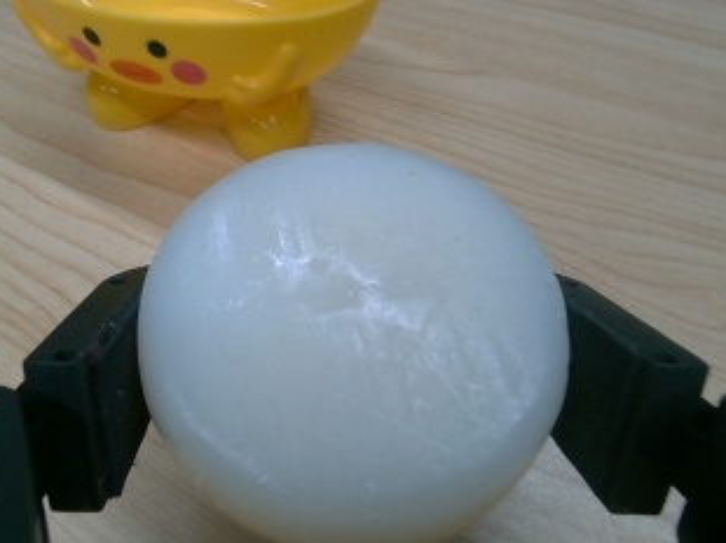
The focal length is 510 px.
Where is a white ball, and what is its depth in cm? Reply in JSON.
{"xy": [354, 328], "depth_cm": 6.8}
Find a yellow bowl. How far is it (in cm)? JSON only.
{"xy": [169, 52], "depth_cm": 13.6}
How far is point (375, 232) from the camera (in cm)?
7.3
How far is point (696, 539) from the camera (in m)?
0.064
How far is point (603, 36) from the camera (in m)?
0.213
